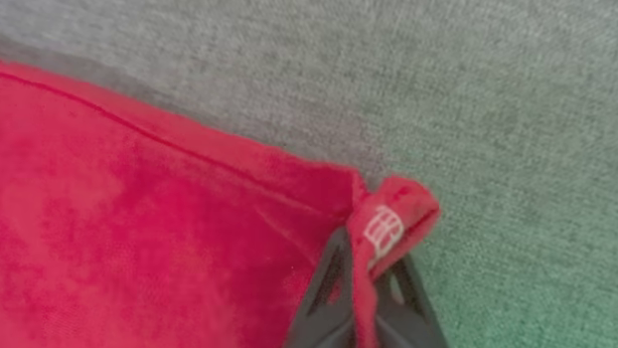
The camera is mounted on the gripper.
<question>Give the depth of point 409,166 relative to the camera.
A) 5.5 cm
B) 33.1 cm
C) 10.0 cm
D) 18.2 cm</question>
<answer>C) 10.0 cm</answer>
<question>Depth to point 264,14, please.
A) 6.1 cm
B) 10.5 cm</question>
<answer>B) 10.5 cm</answer>
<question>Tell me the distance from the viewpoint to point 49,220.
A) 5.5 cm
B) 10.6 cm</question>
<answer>B) 10.6 cm</answer>
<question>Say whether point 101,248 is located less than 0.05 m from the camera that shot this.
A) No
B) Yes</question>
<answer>A) No</answer>
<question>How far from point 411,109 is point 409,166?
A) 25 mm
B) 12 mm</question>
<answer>B) 12 mm</answer>
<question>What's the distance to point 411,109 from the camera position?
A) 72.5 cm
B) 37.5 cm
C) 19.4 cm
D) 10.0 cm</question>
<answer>D) 10.0 cm</answer>
